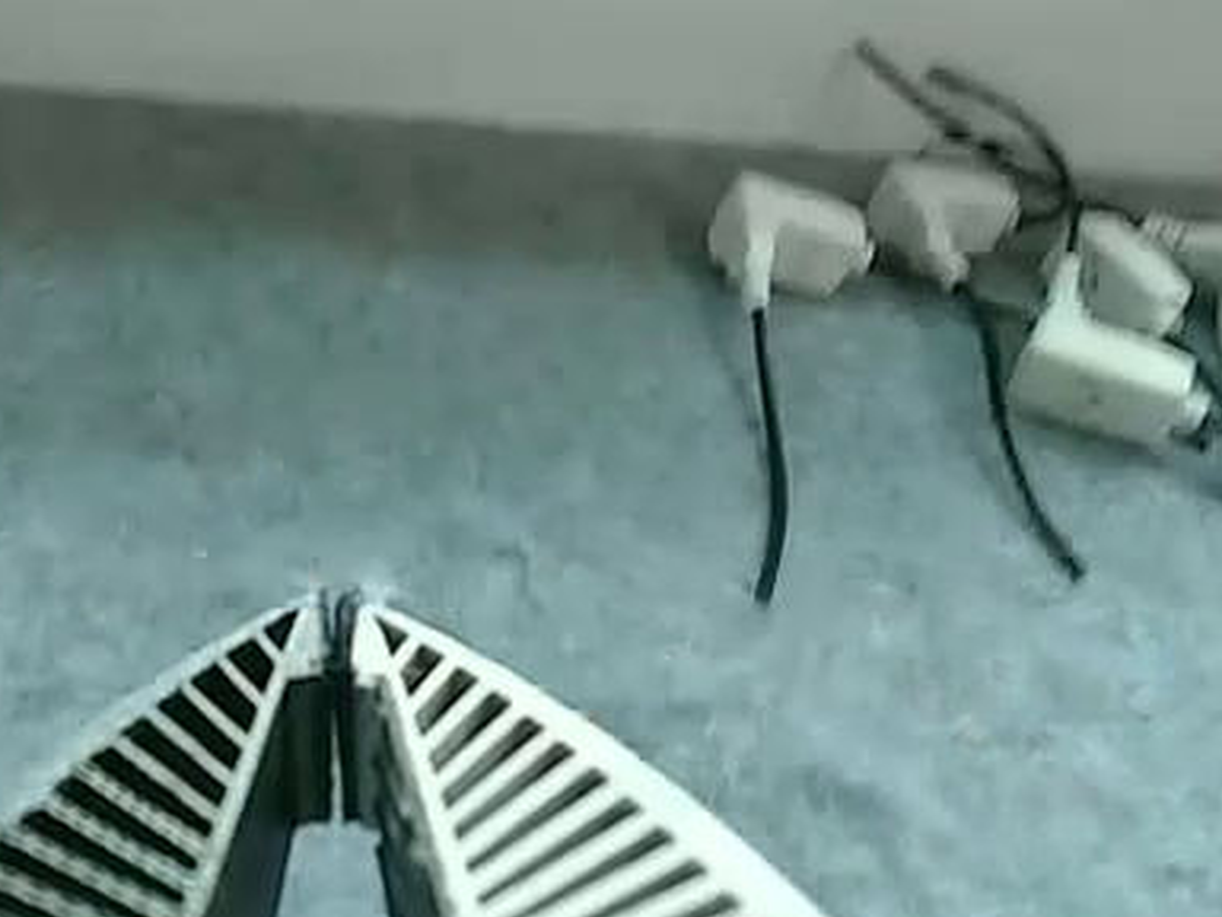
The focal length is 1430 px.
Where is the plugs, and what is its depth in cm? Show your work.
Position in the image: (1102, 377)
Edge pixels: (1032, 328), (1205, 408)
Span in the image = √((1205 - 1032)² + (408 - 328)²) = 191 px
Real span ≈ 5.9 cm
Distance = focal length · real span / span in the image = 1430 · 5.9 / 191 = 44.2 cm
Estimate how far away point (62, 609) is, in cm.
34.3
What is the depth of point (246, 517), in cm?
37.3
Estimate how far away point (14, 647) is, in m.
0.333
